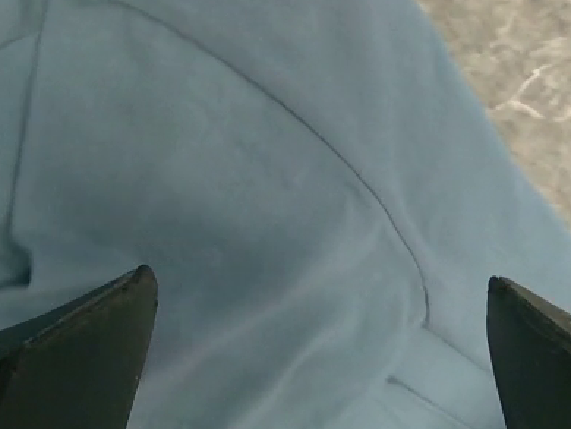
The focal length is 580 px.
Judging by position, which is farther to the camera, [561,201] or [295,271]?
[561,201]

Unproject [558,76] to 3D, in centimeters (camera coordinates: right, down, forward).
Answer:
(15.8, -8.0, 31.7)

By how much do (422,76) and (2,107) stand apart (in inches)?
7.07

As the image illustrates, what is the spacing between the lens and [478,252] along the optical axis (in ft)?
1.07

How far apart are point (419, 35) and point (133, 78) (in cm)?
13.3

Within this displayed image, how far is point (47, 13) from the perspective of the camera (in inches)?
7.81

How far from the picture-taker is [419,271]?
1.015 feet

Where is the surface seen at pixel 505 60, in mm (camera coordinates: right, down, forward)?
(117, -82, 295)

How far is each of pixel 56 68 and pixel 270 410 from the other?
18.6cm

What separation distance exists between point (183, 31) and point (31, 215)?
0.09 metres

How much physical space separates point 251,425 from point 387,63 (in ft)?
0.62

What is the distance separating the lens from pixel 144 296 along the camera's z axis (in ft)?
0.48

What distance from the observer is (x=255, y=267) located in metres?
0.26

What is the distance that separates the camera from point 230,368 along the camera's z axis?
27.2 cm

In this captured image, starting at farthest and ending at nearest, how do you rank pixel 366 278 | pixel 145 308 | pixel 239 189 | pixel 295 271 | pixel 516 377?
1. pixel 366 278
2. pixel 295 271
3. pixel 239 189
4. pixel 145 308
5. pixel 516 377

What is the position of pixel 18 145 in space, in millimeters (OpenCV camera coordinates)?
(-92, -24, 207)

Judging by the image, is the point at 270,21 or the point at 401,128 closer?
the point at 270,21

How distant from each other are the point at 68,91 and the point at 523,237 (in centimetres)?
26.6

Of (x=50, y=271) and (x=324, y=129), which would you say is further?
(x=324, y=129)

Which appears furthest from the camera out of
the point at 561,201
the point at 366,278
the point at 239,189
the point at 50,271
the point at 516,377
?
the point at 561,201

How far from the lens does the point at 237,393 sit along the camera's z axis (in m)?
0.28

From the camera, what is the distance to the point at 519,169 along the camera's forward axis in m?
0.32

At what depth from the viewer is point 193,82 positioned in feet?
0.74
